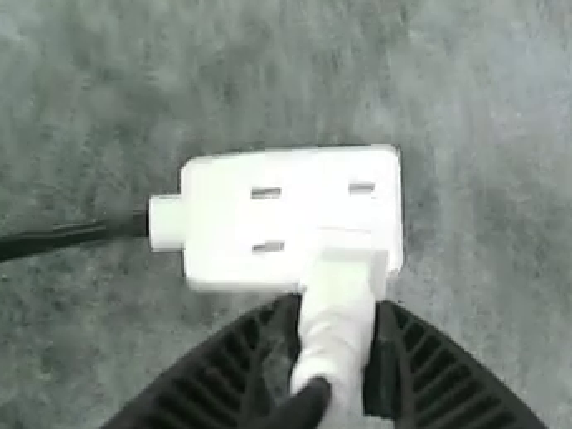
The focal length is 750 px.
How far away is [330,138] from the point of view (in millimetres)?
186

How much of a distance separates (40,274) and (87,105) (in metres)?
0.04

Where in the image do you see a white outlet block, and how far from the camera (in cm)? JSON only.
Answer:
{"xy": [286, 216], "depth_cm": 16.6}

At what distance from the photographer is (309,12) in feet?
0.60

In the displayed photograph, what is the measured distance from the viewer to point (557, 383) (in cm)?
18.7

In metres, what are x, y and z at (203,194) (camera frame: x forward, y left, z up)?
(0.166, 0.018, 0.004)

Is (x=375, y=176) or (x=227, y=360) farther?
(x=375, y=176)

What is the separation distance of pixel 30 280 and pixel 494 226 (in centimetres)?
11.6

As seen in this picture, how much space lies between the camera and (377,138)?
18.5cm

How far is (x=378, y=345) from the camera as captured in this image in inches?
4.76

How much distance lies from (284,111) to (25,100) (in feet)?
0.20

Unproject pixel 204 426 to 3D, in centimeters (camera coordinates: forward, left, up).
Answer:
(10.0, 1.0, -2.7)

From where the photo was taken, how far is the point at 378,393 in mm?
116

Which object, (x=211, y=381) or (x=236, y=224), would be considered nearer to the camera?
(x=211, y=381)

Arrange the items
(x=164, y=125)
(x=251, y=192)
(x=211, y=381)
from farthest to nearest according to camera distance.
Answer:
(x=164, y=125)
(x=251, y=192)
(x=211, y=381)

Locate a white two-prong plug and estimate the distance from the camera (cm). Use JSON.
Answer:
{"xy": [340, 298], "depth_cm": 12.7}

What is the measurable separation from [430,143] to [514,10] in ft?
0.13

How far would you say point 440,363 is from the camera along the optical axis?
114mm

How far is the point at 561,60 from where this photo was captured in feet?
0.59
